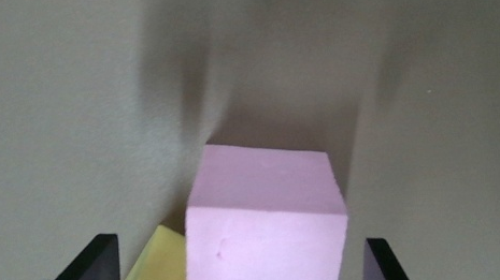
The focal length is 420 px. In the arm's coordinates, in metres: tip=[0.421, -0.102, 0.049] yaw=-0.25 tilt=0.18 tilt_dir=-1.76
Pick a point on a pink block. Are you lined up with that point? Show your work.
Pink block: pixel (266, 218)
Going straight down, the gripper lands at: (241, 258)
Offset right in the picture ≈ 0.010 m
Offset up in the picture ≈ 0.017 m
Picture right, in the arm's axes = (cos(yaw), sin(yaw)) = (cos(-0.25), sin(-0.25)) = (0.969, -0.247)
Picture up, in the arm's axes = (-sin(yaw), cos(yaw)) = (0.247, 0.969)
Move = offset right · picture right + offset up · picture up = 0.010 · (0.969, -0.247) + 0.017 · (0.247, 0.969) = (0.014, 0.014) m
New position = tip + move = (0.421, -0.102) + (0.014, 0.014) = (0.435, -0.088) m
Length of the move = √(0.014² + 0.014²) = 0.01980 m
Lined up (within 0.02 m)? 0.01980 < 0.02, so yes
